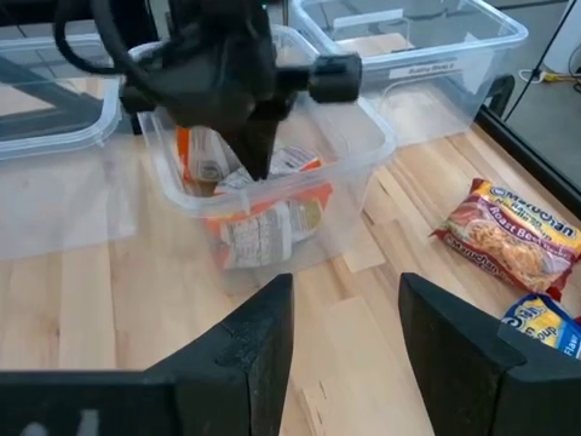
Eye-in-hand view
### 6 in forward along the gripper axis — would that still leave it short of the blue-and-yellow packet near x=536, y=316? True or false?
true

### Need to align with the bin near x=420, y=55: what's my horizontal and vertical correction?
4.1 in right / 2.9 in up

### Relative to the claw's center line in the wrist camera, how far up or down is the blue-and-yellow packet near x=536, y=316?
5.7 in down

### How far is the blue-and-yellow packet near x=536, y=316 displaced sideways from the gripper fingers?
7.3 in right

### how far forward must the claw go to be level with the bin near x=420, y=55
about 14.2 in

